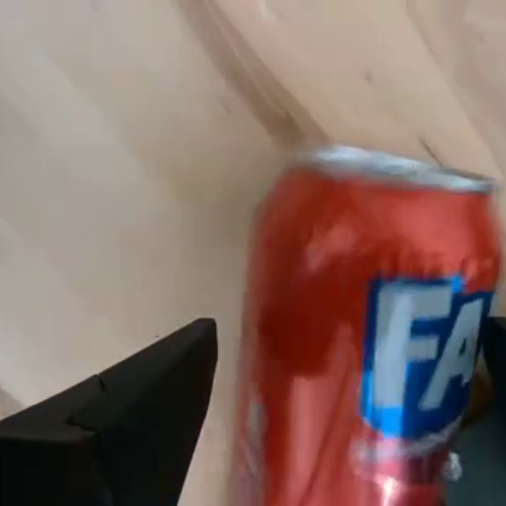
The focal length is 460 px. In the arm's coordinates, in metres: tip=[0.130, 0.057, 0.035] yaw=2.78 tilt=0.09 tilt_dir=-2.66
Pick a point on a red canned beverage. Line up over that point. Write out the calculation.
Red canned beverage: pixel (374, 338)
Spot straight below the gripper: (360, 333)
Offset right in the picture ≈ 0.002 m
Offset up in the picture ≈ 0.002 m
Picture right, in the arm's axes = (cos(yaw), sin(yaw)) = (cos(2.78), sin(2.78)) = (-0.935, 0.354)
Picture up, in the arm's axes = (-sin(yaw), cos(yaw)) = (-0.354, -0.935)
Move = offset right * picture right + offset up * picture up = 0.002 * (-0.935, 0.354) + 0.002 * (-0.354, -0.935) = (-0.003, -0.001) m
Goal = tip + move = (0.130, 0.057) + (-0.003, -0.001) = (0.127, 0.056) m
Distance to move = sqrt((-0.003)^2 + (-0.001)^2) = 0.003 m
Lined up to begin with (within 0.02 m)? 0.003 < 0.02, so yes
